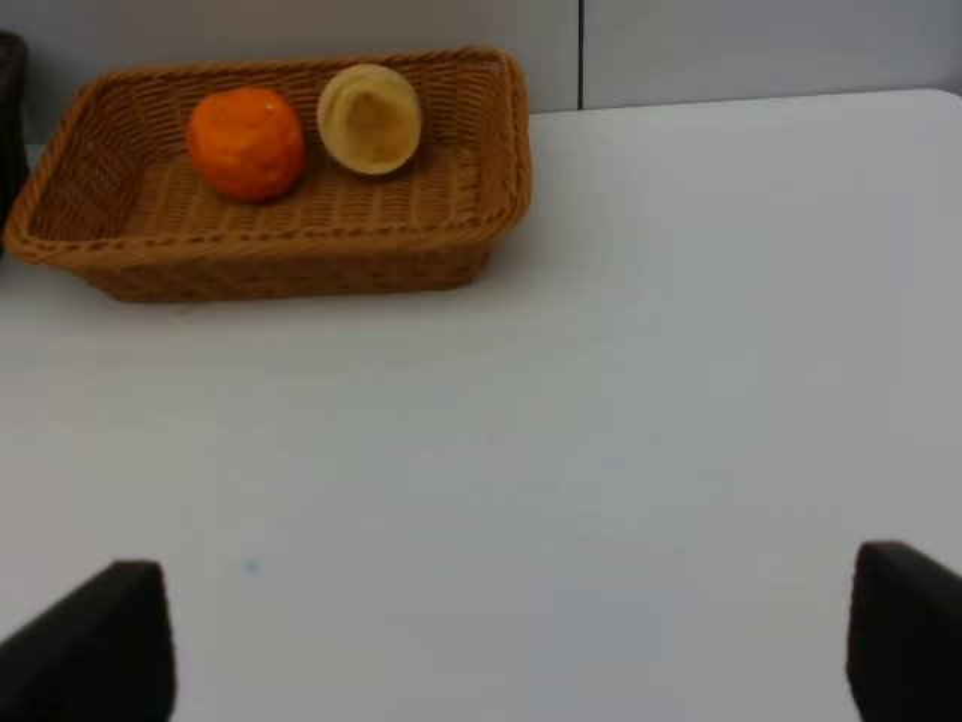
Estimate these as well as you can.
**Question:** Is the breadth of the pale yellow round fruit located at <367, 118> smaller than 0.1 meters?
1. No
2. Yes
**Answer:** 2. Yes

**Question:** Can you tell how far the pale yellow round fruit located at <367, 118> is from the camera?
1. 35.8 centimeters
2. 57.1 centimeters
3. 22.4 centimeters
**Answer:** 2. 57.1 centimeters

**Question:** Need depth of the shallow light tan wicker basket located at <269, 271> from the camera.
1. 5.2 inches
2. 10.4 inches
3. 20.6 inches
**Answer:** 3. 20.6 inches

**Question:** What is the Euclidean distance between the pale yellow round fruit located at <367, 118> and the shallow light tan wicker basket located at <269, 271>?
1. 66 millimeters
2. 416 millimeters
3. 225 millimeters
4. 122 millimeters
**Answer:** 4. 122 millimeters

